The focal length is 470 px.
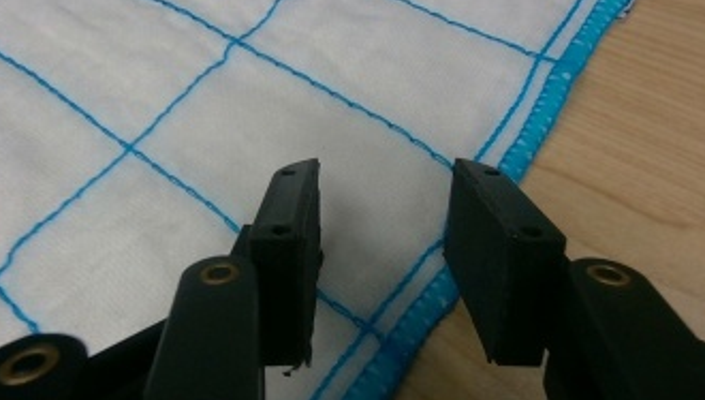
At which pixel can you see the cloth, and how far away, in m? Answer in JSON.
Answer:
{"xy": [152, 52], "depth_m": 0.147}

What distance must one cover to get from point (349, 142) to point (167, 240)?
2.13 inches

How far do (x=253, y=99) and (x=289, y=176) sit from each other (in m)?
0.06

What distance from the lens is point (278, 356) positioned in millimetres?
76

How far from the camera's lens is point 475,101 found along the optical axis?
0.438ft

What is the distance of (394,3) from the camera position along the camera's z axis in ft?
0.50

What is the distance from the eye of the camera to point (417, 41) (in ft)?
0.47

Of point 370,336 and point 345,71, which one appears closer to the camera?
point 370,336

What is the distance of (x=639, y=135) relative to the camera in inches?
4.97

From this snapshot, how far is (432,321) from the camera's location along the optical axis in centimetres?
10.6

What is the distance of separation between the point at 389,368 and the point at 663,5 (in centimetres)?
14.2

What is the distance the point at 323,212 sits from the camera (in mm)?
119

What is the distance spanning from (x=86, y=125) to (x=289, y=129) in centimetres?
6.1

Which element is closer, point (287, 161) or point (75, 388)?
point (75, 388)

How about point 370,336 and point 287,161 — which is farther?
point 287,161

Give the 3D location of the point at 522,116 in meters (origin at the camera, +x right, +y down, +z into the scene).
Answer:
(0.048, -0.023, 0.130)

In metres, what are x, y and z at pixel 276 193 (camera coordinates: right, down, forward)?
(-0.014, -0.001, 0.084)

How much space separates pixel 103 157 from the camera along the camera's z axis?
129 millimetres
